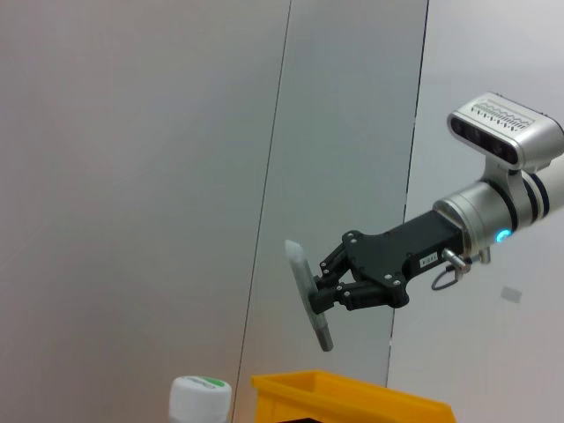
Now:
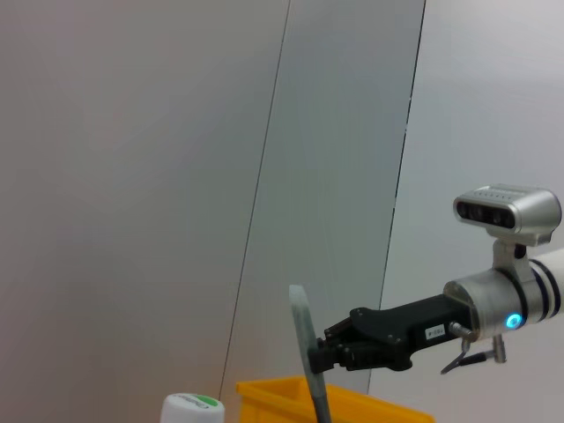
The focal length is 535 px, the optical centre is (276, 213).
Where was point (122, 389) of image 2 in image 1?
[140, 385]
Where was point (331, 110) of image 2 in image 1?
[338, 105]
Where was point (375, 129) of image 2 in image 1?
[383, 123]
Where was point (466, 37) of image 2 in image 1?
[471, 27]
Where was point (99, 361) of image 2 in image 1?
[115, 358]
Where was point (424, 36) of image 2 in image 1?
[429, 28]
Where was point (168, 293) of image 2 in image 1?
[181, 289]
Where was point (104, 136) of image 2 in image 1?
[112, 137]
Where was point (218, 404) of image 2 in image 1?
[225, 384]
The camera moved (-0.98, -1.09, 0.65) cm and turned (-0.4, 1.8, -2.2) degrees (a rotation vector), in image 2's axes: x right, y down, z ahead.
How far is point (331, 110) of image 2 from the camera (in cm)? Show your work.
Same point in image 1: (338, 105)
Lens distortion: small
Corrected for the turn = (338, 105) rotated by (0.4, -1.8, 2.2) degrees = (325, 104)
Shift in x = 325 - 331 = -6 px, too small to triangulate
Depth ≈ 82.7 cm
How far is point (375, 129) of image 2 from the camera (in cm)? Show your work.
Same point in image 1: (383, 123)
Lens distortion: small
Corrected for the turn = (383, 123) rotated by (0.4, -1.8, 2.2) degrees = (369, 124)
Shift in x = 369 - 375 = -6 px, too small to triangulate
Depth ≈ 94.2 cm
